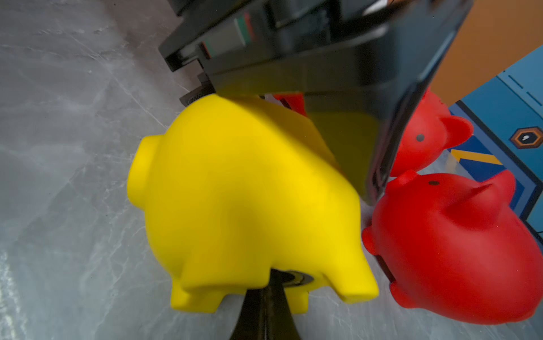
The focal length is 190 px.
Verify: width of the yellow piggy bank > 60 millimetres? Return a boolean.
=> true
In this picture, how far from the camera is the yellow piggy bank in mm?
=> The range from the camera to the yellow piggy bank is 73 millimetres.
